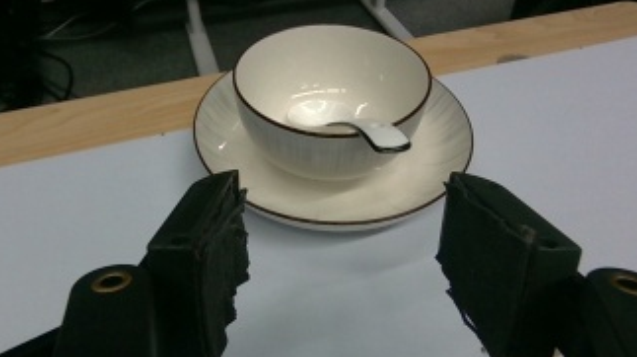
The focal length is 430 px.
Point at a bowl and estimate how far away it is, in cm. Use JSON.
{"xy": [322, 70], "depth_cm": 29.1}
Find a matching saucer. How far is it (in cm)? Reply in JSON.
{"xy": [353, 206], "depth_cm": 26.3}
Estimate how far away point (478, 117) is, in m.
0.335
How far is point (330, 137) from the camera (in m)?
0.209
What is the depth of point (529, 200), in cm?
27.8
